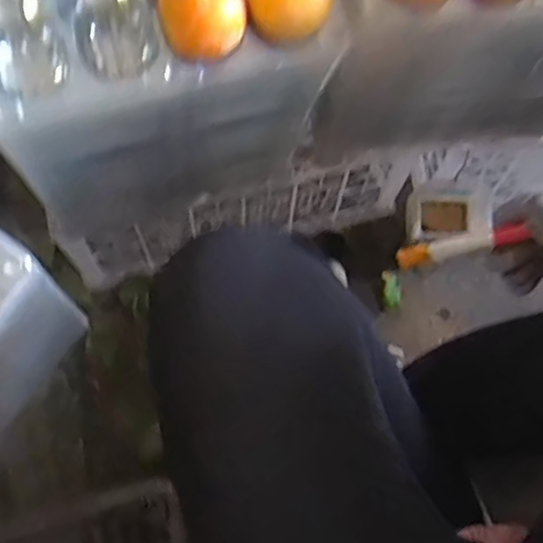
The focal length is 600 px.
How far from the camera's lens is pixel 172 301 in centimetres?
45.9

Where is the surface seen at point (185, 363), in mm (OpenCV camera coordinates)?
(-68, 73, 465)

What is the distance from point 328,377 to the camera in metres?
0.46

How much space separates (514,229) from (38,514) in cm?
62.7

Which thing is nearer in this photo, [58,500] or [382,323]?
[58,500]

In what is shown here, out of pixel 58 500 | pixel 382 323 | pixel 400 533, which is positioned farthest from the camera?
pixel 382 323

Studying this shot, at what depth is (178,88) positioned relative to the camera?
17.00 inches

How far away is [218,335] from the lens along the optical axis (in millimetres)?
464

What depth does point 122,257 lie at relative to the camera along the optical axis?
0.75 m

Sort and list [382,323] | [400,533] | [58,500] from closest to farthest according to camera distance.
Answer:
[400,533]
[58,500]
[382,323]

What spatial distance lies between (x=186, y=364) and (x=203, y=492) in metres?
0.10

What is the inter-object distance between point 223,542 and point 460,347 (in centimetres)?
32.8

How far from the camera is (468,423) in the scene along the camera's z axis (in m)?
0.65

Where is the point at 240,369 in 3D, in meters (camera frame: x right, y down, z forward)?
(-0.025, 0.077, 0.467)

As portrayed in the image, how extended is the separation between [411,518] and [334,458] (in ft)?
0.23

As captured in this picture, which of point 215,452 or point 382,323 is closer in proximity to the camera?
point 215,452

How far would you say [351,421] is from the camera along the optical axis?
46.2 cm

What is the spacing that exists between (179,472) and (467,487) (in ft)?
1.12

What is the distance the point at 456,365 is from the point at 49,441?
0.50 metres

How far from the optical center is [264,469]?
46.5 centimetres

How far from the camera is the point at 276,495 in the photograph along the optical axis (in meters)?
0.46

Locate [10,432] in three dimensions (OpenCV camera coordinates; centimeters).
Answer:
(-32.9, 20.4, 74.6)
